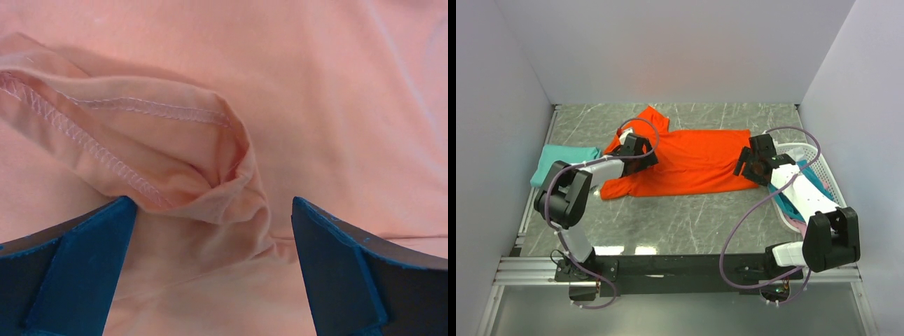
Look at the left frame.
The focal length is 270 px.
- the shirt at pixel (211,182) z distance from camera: 169mm
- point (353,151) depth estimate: 197mm
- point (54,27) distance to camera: 126mm
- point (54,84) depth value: 128mm
